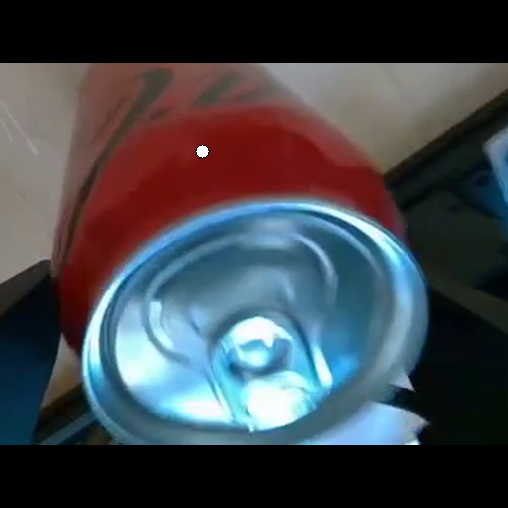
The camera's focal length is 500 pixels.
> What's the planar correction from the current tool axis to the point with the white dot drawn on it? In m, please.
0.008 left and 0.036 up
